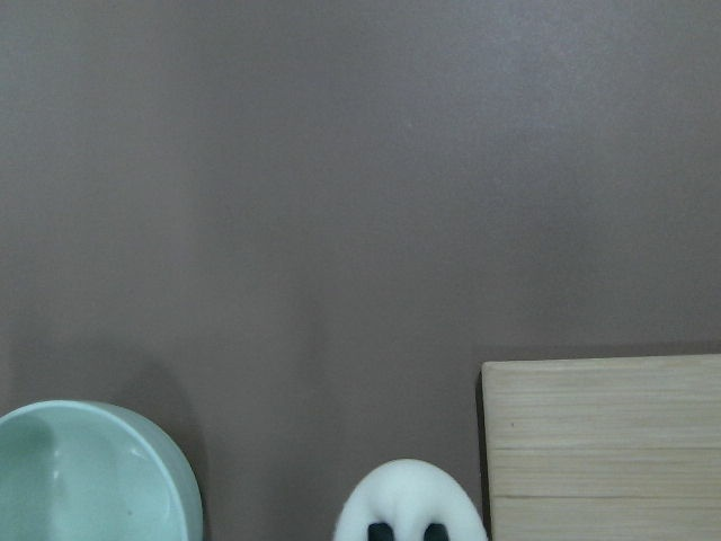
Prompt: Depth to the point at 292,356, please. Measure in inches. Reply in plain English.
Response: Close to 11.8 inches.

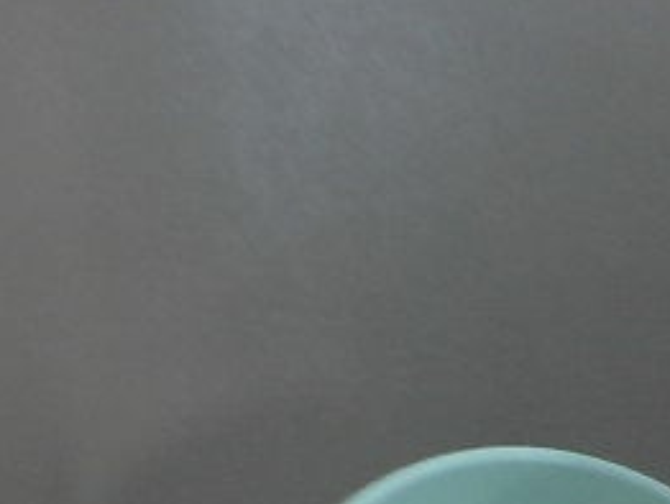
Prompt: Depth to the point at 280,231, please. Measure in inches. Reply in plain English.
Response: Close to 12.6 inches.

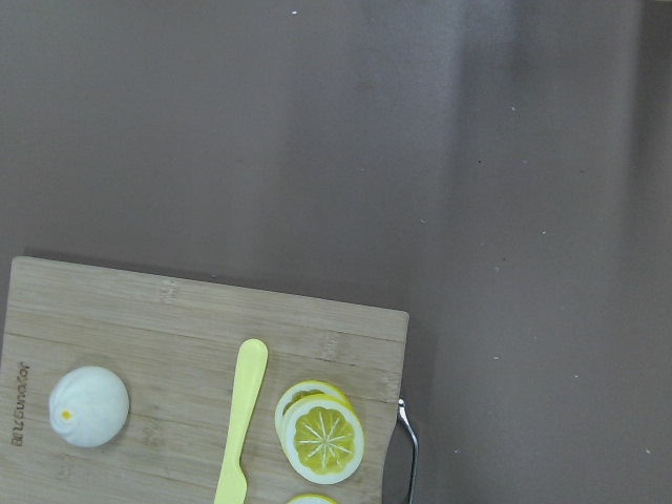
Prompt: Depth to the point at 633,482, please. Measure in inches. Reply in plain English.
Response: Close to 13.2 inches.

